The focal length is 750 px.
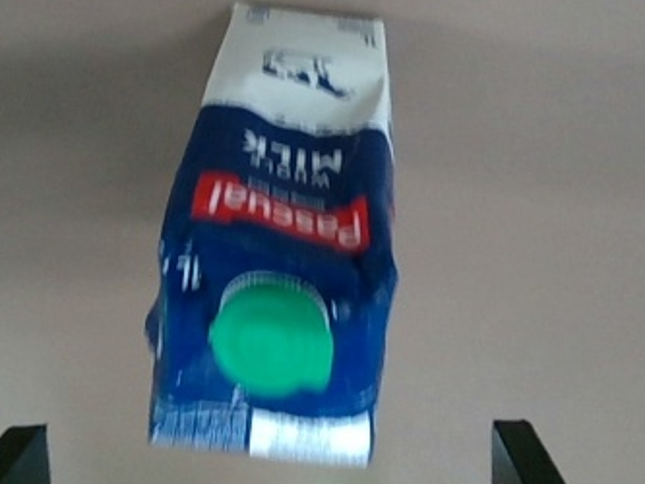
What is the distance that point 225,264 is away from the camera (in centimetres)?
21.7

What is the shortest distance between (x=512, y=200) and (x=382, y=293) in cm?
22.7

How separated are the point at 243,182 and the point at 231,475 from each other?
0.377m

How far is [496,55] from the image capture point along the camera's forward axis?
37.5 cm

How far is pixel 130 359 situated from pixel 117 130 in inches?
6.58

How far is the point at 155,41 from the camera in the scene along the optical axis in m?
0.372

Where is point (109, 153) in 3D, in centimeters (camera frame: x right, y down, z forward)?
(-11.7, -4.9, 40.9)

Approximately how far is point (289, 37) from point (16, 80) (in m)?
0.155

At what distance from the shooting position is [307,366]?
0.712ft

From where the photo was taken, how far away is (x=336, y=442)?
9.36 inches

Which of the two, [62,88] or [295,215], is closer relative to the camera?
[295,215]

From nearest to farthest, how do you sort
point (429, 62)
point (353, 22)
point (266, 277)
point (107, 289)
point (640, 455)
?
point (266, 277)
point (353, 22)
point (429, 62)
point (107, 289)
point (640, 455)

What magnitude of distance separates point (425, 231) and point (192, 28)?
0.575ft

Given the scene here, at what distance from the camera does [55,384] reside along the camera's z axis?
51.2 centimetres

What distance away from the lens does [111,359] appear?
49.8cm

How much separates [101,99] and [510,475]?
315 mm

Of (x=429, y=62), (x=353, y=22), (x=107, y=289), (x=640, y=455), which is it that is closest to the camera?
(x=353, y=22)

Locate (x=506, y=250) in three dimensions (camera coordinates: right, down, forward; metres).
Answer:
(0.109, 0.004, 0.446)

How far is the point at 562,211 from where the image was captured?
43.0cm

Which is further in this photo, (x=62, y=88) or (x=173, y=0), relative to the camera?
(x=62, y=88)

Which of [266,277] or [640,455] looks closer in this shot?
[266,277]

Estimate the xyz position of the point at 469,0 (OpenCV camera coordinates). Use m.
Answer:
(0.073, -0.119, 0.359)

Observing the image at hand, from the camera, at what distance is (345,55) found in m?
0.323
